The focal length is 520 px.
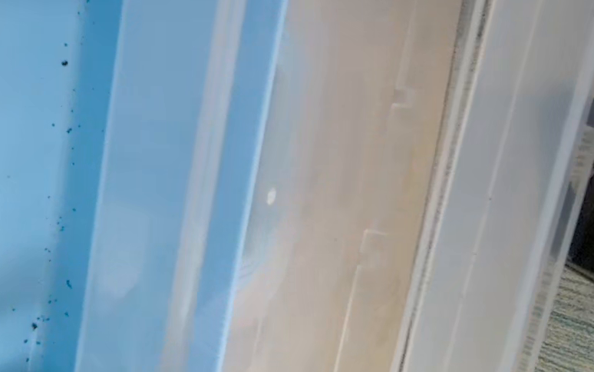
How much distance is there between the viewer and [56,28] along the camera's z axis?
14.7cm

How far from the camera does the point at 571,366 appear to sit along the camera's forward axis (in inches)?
24.36

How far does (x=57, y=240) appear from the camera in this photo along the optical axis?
163 millimetres

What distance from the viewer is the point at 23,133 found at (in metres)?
0.14

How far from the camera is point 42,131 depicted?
0.15 meters

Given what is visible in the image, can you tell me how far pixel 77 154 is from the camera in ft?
0.54

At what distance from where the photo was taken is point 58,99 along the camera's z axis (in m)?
0.15

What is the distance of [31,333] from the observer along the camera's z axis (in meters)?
0.16
